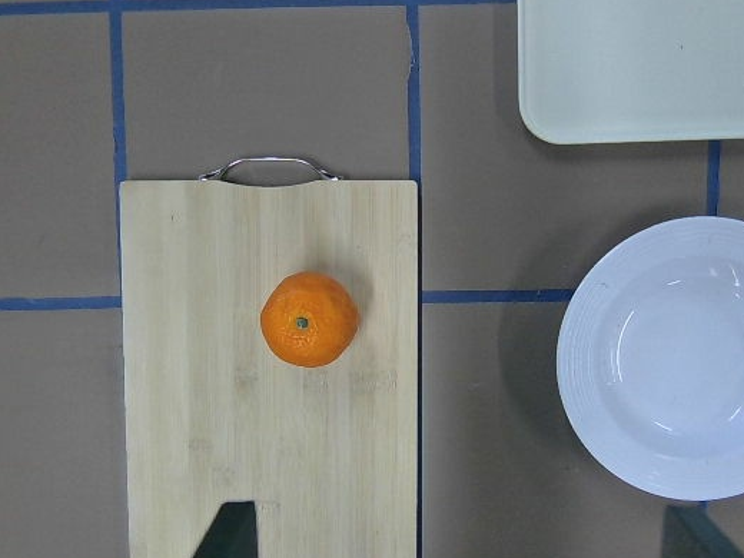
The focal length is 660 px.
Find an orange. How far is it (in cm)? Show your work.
Position in the image: (309, 316)
Endpoints: (275, 353), (341, 286)
Apparent size = √((341 - 275)² + (353 - 286)²) = 94 px
Physical size ≈ 7.0 cm
Depth = focal length × physical size / apparent size = 660 × 7.0 / 94 = 49.1 cm
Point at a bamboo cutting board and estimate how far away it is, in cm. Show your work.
Position in the image: (231, 422)
Endpoints: (126, 381), (417, 381)
Apparent size = 417 - 126 = 291 px
Physical size ≈ 24.1 cm
Depth = focal length × physical size / apparent size = 660 × 24.1 / 291 = 54.7 cm
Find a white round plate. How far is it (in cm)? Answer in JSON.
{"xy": [700, 355], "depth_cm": 54.2}
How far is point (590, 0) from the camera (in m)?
0.526
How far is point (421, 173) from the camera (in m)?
0.543
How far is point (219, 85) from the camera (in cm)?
54.1
